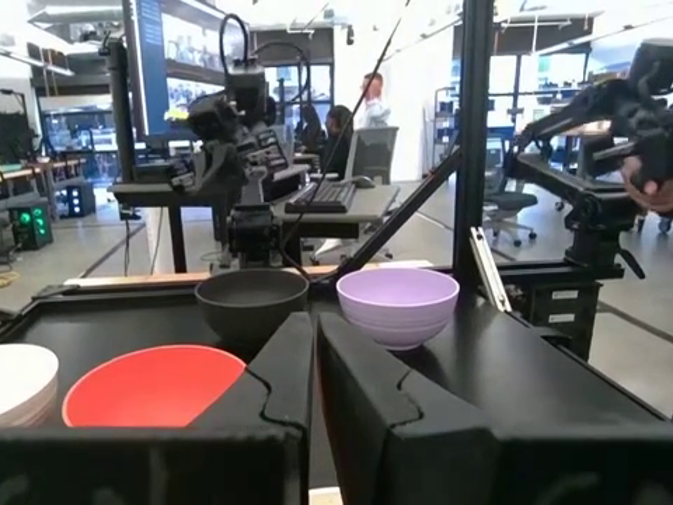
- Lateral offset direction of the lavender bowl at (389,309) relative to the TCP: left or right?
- right
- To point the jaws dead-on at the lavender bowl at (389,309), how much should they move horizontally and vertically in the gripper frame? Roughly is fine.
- right by 12 centimetres, then down by 18 centimetres
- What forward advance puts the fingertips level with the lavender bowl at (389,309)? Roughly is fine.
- ~37 centimetres
